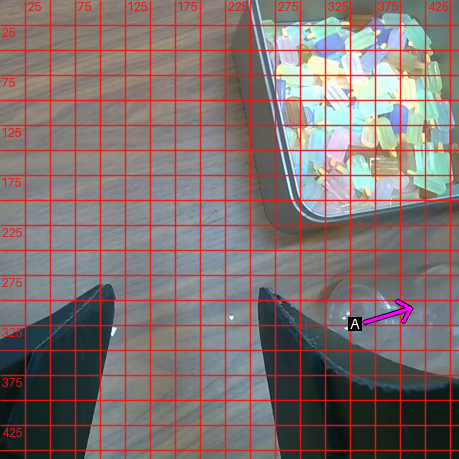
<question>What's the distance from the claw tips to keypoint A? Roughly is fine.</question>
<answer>Distance is 24 centimetres.</answer>
